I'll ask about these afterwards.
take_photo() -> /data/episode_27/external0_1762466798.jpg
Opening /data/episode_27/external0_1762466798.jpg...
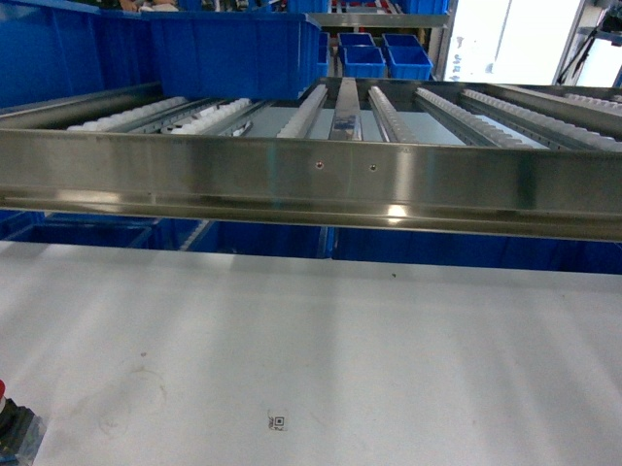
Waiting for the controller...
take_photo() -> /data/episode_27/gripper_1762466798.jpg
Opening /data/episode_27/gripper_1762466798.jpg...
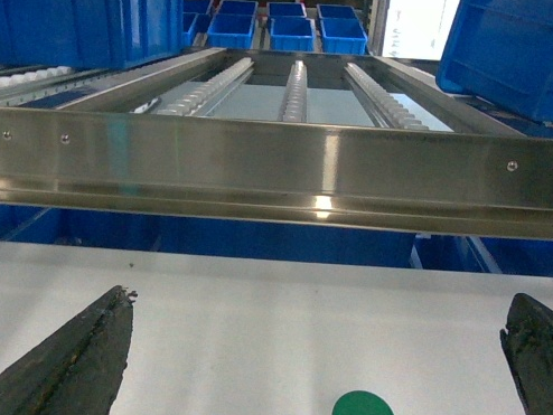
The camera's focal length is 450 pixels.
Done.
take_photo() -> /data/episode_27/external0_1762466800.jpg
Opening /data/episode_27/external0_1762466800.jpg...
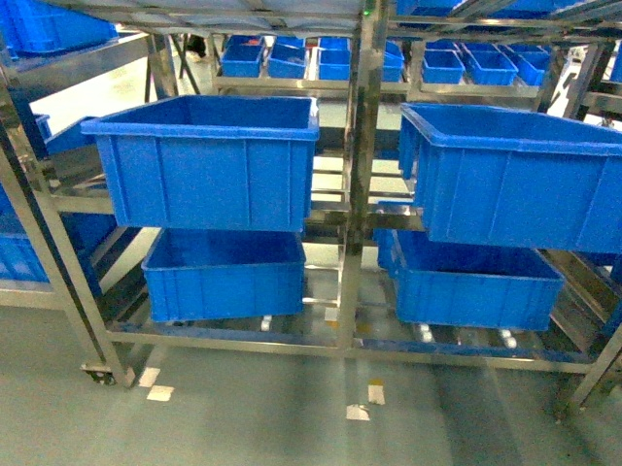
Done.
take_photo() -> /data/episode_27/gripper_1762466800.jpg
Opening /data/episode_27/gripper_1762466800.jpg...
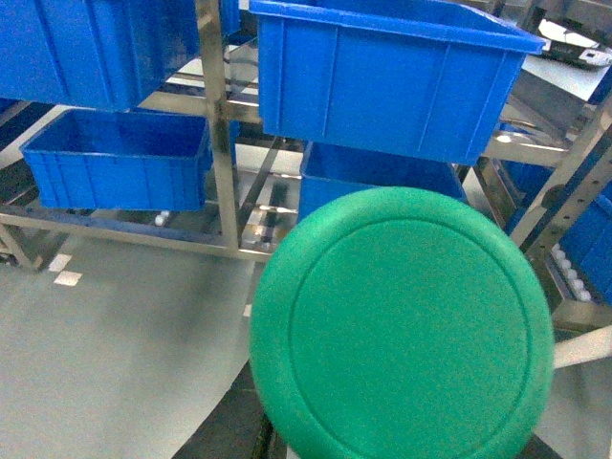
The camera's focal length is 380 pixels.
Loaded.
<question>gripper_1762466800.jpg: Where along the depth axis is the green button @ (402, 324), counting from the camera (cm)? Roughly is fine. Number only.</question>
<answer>7</answer>
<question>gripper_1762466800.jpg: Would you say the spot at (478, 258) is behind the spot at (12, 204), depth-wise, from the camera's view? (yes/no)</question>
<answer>No</answer>
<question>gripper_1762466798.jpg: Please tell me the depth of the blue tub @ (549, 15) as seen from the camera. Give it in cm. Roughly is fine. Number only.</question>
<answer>46</answer>
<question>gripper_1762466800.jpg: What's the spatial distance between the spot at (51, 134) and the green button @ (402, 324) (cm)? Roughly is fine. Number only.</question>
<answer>122</answer>
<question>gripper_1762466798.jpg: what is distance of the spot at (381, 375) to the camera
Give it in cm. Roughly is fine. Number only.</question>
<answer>38</answer>
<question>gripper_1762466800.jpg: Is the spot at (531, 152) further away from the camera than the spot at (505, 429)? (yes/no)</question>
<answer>Yes</answer>
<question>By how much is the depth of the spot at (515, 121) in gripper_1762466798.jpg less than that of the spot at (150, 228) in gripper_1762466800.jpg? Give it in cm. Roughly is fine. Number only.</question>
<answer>51</answer>
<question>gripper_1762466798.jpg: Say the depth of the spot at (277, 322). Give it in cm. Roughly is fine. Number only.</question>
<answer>43</answer>
